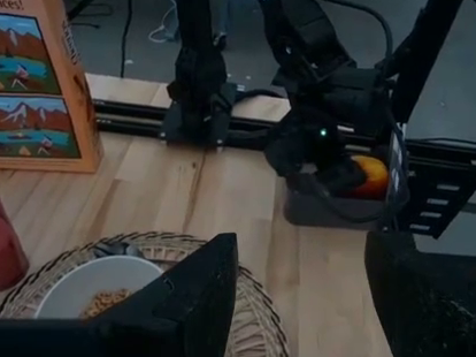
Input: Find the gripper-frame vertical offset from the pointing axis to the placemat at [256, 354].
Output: Down: 30.5 cm
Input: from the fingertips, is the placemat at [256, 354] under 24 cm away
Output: Nope
